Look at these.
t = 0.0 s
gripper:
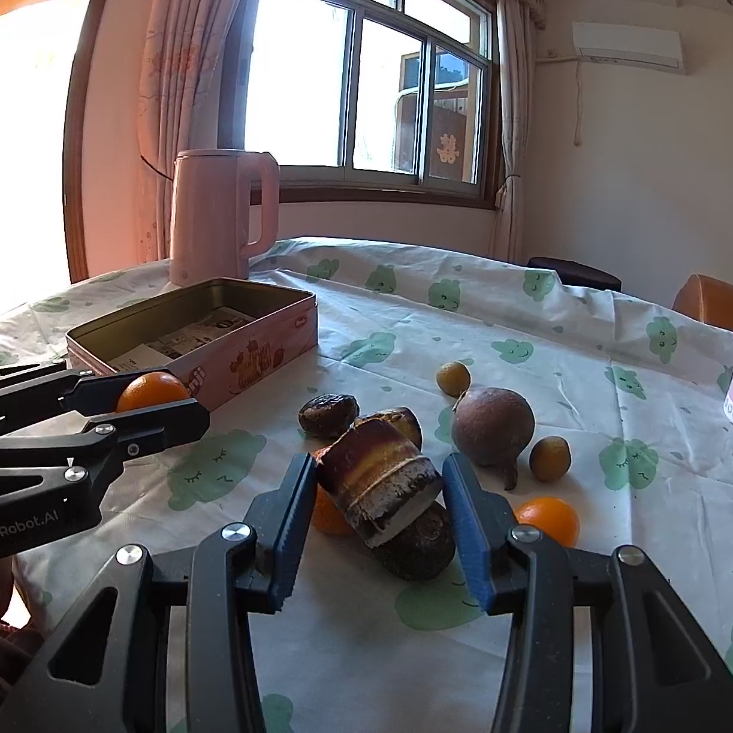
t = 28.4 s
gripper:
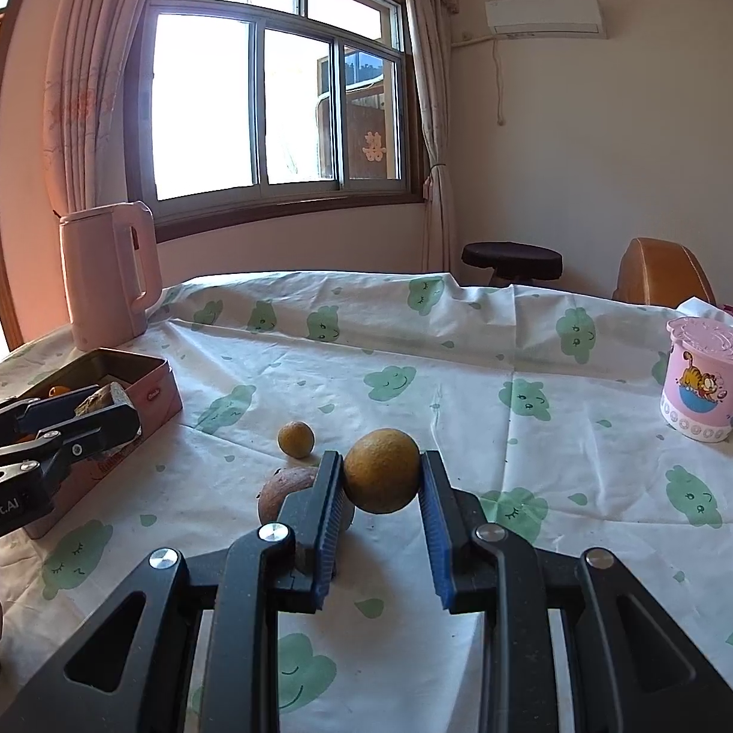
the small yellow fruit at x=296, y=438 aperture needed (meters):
0.026
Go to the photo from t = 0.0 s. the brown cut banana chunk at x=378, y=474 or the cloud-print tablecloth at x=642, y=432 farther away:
cloud-print tablecloth
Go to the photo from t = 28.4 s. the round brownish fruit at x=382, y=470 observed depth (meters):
0.107
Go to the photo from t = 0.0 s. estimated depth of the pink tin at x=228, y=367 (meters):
0.248
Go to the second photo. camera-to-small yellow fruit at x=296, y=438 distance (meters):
0.245
